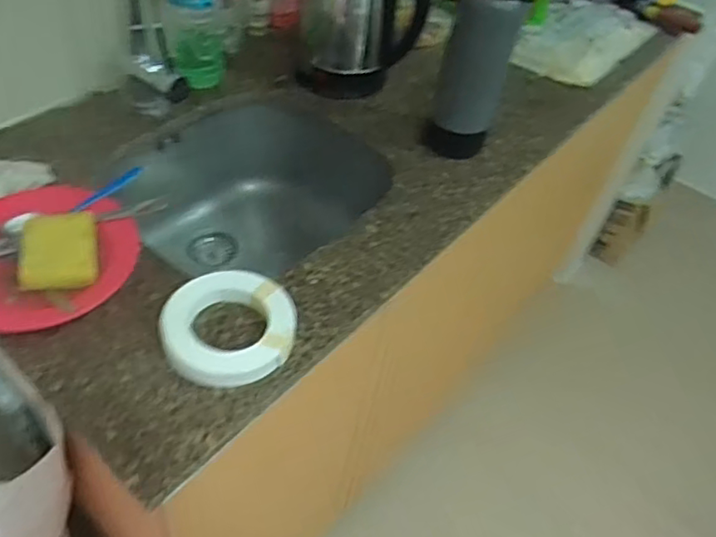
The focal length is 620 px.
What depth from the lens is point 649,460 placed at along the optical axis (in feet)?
5.350

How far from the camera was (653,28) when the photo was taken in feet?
3.818

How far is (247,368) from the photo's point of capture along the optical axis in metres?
0.630

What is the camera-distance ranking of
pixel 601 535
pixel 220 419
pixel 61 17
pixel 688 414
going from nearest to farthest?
pixel 220 419
pixel 61 17
pixel 601 535
pixel 688 414

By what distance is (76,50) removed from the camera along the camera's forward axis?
0.852m

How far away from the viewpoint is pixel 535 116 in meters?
1.031

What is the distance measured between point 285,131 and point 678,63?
3.189 ft

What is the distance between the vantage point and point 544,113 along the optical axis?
3.380ft

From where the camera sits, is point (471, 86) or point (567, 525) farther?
point (567, 525)

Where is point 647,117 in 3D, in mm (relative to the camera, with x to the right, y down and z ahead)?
(725, -380, 1612)

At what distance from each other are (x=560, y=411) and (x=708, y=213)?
2.329 feet

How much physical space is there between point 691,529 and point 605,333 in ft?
2.060

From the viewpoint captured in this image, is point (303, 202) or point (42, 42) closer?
point (42, 42)

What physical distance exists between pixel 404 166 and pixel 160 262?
365 mm

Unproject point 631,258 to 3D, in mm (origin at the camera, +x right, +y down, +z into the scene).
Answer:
(803, -31, 1885)

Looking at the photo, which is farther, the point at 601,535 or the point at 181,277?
the point at 601,535

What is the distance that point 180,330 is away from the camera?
636mm

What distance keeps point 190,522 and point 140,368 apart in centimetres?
77.0

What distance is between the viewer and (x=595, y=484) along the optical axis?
5.506 ft

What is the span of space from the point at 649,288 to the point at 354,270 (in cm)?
143.9

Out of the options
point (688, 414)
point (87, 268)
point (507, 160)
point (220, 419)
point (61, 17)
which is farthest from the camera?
point (688, 414)

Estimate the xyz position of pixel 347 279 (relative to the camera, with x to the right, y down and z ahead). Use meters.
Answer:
(-0.014, 0.013, 0.738)

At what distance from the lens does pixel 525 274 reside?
2057mm
